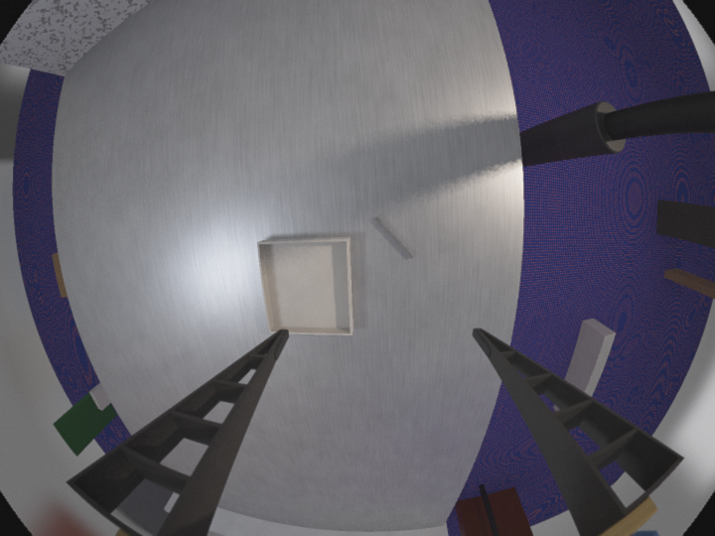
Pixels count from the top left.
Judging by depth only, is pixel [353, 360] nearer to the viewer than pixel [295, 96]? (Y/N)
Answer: N.
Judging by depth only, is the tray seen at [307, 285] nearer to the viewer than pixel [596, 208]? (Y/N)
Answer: Y.
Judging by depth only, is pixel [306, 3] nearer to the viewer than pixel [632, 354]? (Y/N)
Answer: Y.
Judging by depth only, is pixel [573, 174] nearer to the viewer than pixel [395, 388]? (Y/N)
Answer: N.
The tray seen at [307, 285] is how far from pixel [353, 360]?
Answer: The distance separating pixel [353, 360] and the tray seen at [307, 285] is roughly 0.130 meters.
